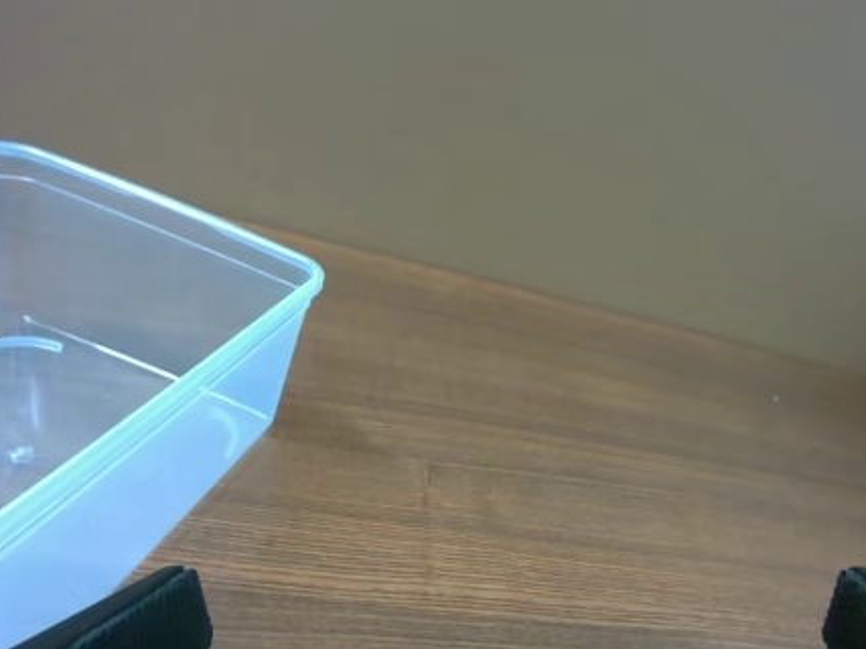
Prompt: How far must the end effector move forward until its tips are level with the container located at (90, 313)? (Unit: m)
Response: 0.269m.

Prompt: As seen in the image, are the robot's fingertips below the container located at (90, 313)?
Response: Yes.

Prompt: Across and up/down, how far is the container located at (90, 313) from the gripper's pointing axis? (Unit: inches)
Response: Left: 9.5in; down: 2.4in.

